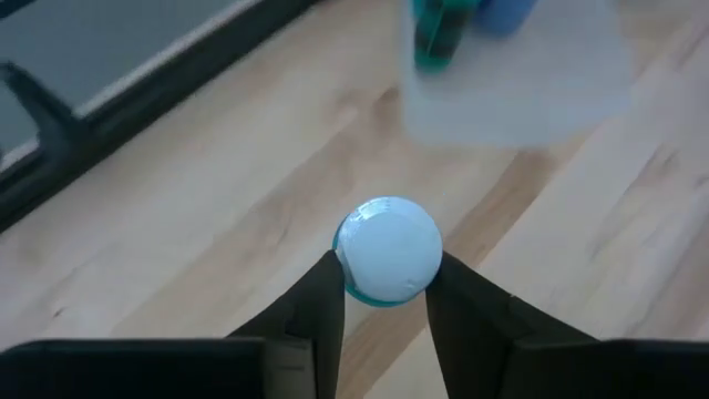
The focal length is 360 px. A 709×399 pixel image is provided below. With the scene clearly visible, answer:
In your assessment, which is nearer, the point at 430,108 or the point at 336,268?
the point at 336,268

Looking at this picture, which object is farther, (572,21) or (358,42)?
(572,21)

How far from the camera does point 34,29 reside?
0.881ft

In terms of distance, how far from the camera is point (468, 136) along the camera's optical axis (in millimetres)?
263

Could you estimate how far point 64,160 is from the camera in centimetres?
22.4

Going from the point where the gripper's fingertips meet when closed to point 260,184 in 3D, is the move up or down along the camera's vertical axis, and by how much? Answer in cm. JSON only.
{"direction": "up", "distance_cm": 3.2}

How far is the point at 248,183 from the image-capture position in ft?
0.795

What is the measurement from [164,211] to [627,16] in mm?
408

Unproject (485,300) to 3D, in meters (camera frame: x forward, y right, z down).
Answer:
(0.072, 0.026, 0.020)

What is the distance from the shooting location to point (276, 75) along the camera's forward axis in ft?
0.878

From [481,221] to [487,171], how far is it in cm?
3.8

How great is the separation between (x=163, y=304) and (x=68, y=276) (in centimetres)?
6.2

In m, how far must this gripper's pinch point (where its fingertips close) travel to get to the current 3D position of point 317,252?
0.128

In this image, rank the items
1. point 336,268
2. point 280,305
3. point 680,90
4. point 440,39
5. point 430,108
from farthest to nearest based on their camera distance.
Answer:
1. point 680,90
2. point 430,108
3. point 440,39
4. point 336,268
5. point 280,305

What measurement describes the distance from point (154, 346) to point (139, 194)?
0.782ft

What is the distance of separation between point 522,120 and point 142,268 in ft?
0.931

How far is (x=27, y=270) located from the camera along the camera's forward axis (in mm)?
218

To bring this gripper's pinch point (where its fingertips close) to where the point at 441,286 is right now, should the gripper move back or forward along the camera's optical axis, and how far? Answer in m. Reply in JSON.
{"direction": "back", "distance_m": 0.023}

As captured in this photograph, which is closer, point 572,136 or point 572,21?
point 572,136

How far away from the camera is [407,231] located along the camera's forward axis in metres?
0.092

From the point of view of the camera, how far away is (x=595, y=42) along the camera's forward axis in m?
0.299

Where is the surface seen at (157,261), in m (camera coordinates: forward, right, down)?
(0.225, -0.125, 0.037)

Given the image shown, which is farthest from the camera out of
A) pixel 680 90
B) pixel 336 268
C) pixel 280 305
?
pixel 680 90

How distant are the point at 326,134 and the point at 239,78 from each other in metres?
0.079

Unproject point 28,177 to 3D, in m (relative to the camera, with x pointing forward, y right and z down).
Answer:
(0.219, -0.203, -0.016)

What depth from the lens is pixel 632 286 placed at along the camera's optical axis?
0.778 ft

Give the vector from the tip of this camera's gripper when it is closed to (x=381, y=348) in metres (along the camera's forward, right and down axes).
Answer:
(0.107, 0.005, 0.069)
